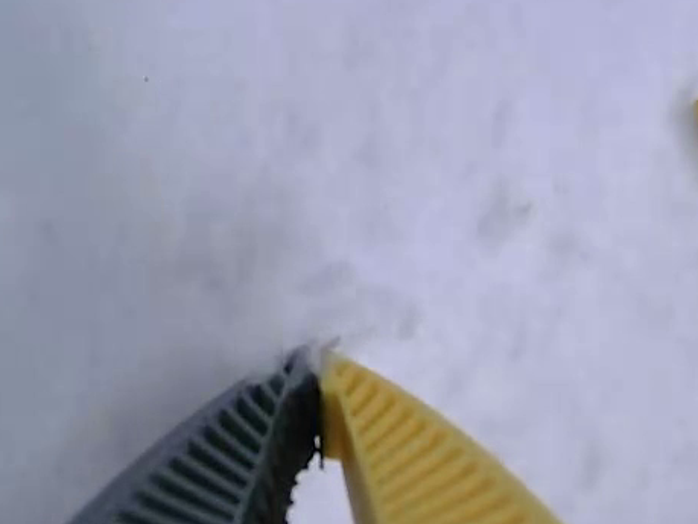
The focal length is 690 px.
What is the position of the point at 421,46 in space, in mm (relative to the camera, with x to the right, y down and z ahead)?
(16, -49, 155)

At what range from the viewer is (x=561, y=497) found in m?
0.147

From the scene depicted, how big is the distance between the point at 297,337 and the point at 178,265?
1.20 inches

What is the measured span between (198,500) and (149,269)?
6.9 centimetres

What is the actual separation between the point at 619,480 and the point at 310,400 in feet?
0.229

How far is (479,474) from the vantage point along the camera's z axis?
0.099 metres

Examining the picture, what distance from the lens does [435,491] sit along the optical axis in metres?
0.096

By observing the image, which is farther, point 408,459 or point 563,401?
point 563,401

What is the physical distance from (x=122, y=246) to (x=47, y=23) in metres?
0.054

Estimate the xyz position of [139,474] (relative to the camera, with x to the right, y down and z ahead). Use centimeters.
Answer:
(-2.9, 2.9, 9.7)

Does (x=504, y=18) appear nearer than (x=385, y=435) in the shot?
No

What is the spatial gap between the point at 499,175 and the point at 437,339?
0.127 feet

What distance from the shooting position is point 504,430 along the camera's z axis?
0.147 meters

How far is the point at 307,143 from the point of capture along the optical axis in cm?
15.3

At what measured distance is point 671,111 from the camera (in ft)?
0.505

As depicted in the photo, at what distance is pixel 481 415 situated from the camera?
0.148 meters

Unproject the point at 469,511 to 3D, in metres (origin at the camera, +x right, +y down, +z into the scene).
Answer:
(0.016, 0.032, 0.092)

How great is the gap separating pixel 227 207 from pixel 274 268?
0.017 meters

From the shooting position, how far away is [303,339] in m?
0.149

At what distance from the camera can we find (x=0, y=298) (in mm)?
150

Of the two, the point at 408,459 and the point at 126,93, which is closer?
the point at 408,459
